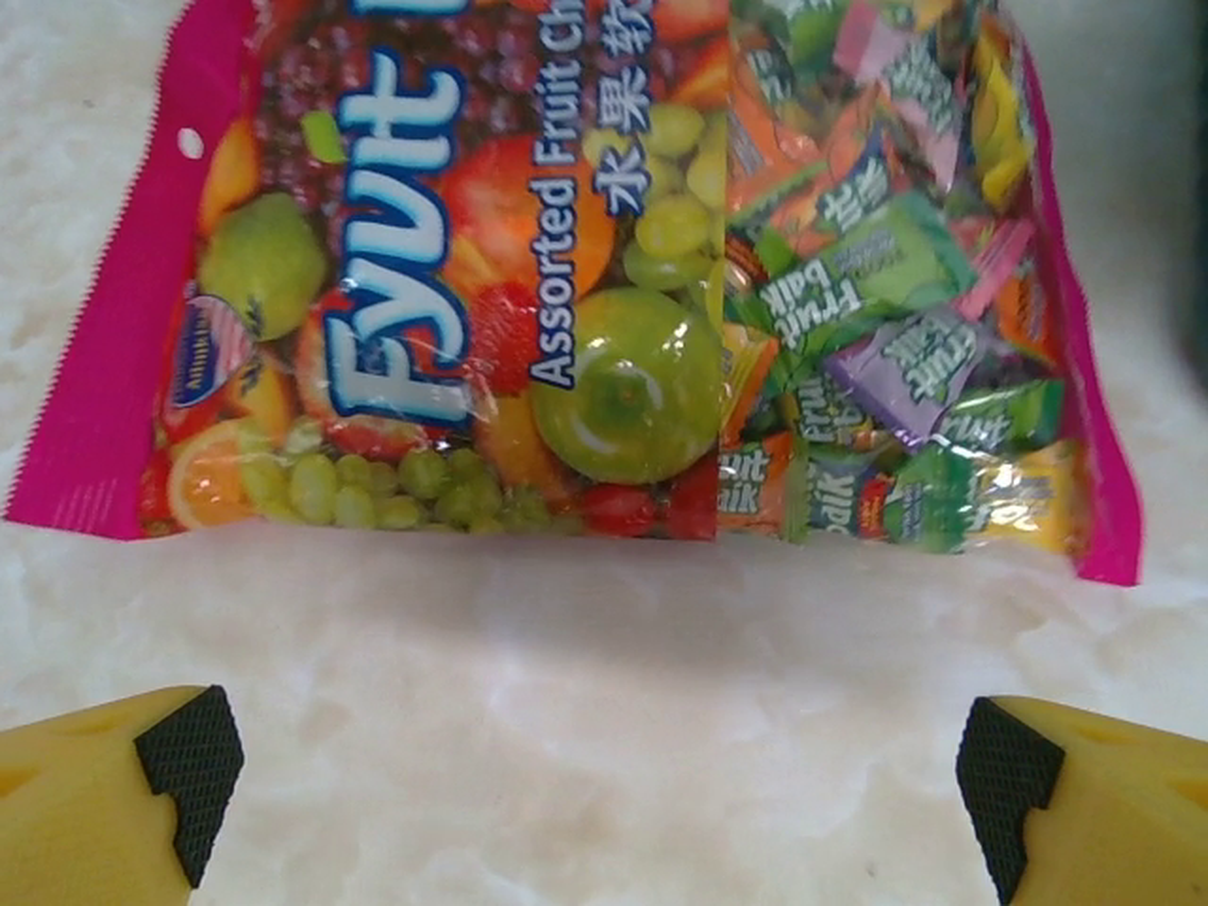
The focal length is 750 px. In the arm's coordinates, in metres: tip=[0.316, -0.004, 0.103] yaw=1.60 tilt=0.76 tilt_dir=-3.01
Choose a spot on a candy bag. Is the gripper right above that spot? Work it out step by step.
Candy bag: pixel (567, 284)
Spot straight below the gripper: (630, 711)
Gap right in the image: about -0.010 m
Gap up in the image: about 0.088 m
Image right, in the arm's axes = (cos(yaw), sin(yaw)) = (cos(1.60), sin(1.60)) = (-0.029, 1.000)
Image up, in the arm's axes = (-sin(yaw), cos(yaw)) = (-1.000, -0.029)
Move = gap right * image right + gap up * image up = -0.010 * (-0.029, 1.000) + 0.088 * (-1.000, -0.029) = (-0.088, -0.013) m
New position = tip + move = (0.316, -0.004) + (-0.088, -0.013) = (0.228, -0.017) m
Distance to move = sqrt((-0.088)^2 + (-0.013)^2) = 0.089 m
Lined up (within 0.02 m)? 0.089 >= 0.02, so no
